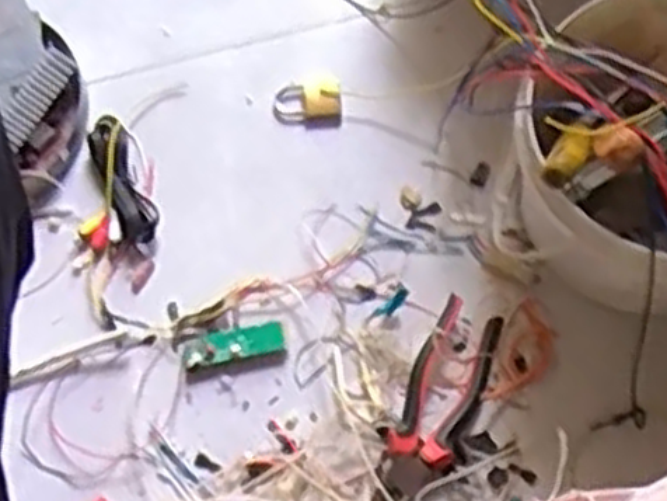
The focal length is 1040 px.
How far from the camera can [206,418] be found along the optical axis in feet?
2.724

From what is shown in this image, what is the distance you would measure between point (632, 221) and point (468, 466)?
0.235 m

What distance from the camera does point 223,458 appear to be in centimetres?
81.9

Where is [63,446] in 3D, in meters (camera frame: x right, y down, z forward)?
(-0.207, 0.150, 0.824)

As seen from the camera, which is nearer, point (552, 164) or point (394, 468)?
point (552, 164)

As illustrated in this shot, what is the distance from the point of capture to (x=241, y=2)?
0.980 meters

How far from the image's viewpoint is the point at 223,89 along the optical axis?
938mm

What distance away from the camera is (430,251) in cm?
87.7

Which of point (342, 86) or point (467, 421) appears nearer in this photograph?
point (467, 421)

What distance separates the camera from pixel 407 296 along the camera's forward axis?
0.839m

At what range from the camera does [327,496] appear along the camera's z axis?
796 mm

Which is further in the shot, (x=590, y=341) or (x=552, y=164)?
(x=590, y=341)

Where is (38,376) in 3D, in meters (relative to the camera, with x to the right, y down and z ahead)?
(-0.231, 0.099, 0.839)

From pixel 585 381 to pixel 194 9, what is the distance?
1.617 feet

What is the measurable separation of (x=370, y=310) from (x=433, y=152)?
0.153 metres

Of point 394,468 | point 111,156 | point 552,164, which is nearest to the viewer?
point 552,164

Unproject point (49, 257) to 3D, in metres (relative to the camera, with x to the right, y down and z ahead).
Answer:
(-0.235, 0.005, 0.879)

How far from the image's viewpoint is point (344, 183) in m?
0.898

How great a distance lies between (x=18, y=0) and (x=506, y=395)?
55.2cm

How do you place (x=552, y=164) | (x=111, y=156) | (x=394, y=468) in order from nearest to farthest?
(x=552, y=164) → (x=394, y=468) → (x=111, y=156)

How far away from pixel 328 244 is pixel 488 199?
0.142 m

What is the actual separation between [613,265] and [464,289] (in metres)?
0.155

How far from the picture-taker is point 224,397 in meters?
0.835
